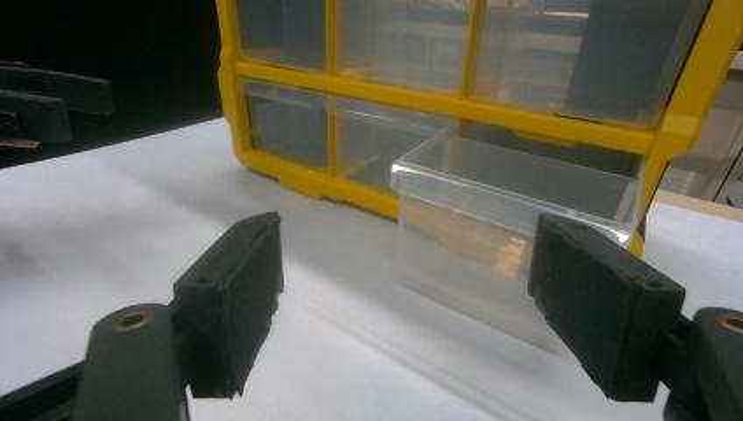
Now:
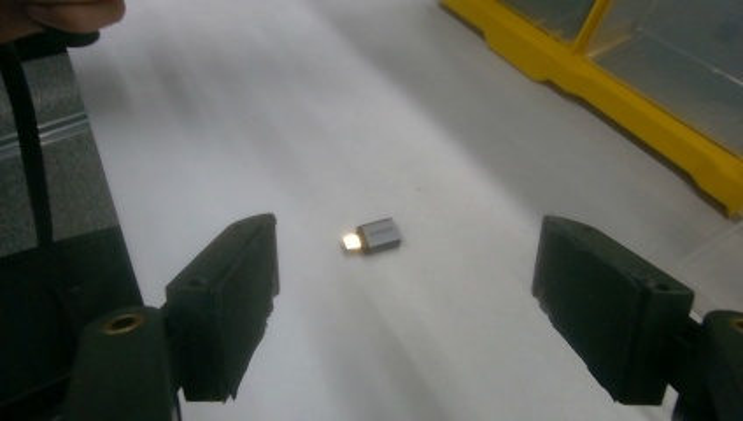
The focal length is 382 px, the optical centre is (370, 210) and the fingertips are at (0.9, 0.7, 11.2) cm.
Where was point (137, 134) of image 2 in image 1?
out of view
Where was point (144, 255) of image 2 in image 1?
out of view
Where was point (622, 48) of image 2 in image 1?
[366, 168]
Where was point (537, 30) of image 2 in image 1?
[308, 169]
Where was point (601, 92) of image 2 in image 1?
[355, 194]
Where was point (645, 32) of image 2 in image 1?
[378, 158]
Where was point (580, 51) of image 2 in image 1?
[335, 174]
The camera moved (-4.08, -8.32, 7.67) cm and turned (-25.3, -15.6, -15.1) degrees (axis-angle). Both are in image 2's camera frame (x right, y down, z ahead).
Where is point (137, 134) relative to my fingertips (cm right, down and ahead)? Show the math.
Same point in image 1: out of view, so can't triangulate
Estimated depth ≈ 22.3 cm
Right of the camera = (x - centre x) · depth / focal length = (137 - 370) · 22.3 / 382 = -13.6 cm
Down from the camera = (y - centre y) · depth / focal length = (134 - 210) · 22.3 / 382 = -4.4 cm
Offset = (right, down, depth) - fingertips = (-13.6, -4.4, 22.3) - (0.9, 0.7, 11.2) = (-14.5, -5.1, 11.1) cm
Between the fingers? no
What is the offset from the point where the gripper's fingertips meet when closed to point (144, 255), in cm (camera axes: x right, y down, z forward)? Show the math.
Same point in image 1: out of view, so can't triangulate
Estimated depth ≈ 18.1 cm
Right of the camera = (x - centre x) · depth / focal length = (144 - 370) · 18.1 / 382 = -10.7 cm
Down from the camera = (y - centre y) · depth / focal length = (255 - 210) · 18.1 / 382 = 2.1 cm
Offset = (right, down, depth) - fingertips = (-10.7, 2.1, 18.1) - (0.9, 0.7, 11.2) = (-11.6, 1.4, 6.9) cm
Between the fingers? no
